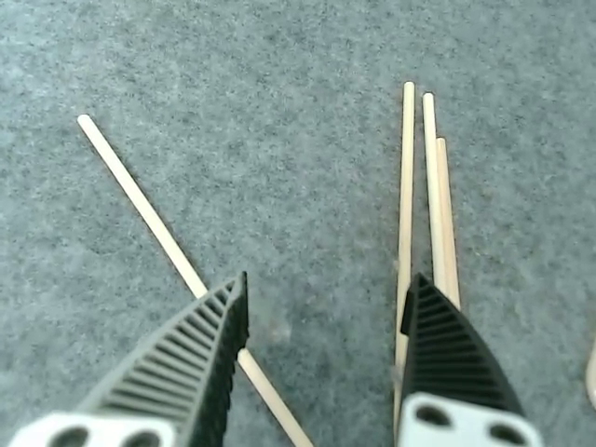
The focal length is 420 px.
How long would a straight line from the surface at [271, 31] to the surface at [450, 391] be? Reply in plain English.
Going straight from the surface at [271, 31] to the surface at [450, 391] covers 7.9 in.
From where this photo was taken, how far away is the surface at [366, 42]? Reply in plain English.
In camera coordinates, the surface at [366, 42] has a depth of 9.3 in.
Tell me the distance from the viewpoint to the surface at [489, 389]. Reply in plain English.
From the lens, the surface at [489, 389] is about 3.3 in away.
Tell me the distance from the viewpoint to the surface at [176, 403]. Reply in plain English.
From where the picture was taken, the surface at [176, 403] is about 3.2 in away.
